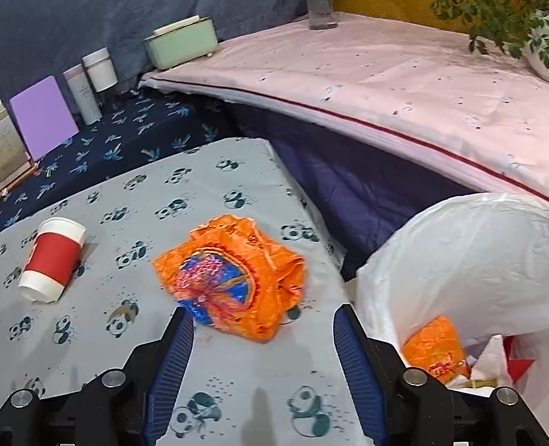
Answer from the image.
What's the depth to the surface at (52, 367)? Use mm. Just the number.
216

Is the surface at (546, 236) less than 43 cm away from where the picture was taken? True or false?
true

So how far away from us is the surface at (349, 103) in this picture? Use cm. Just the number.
38.5

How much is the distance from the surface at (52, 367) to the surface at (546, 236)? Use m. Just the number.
0.465

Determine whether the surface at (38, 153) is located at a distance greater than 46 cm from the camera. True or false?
true

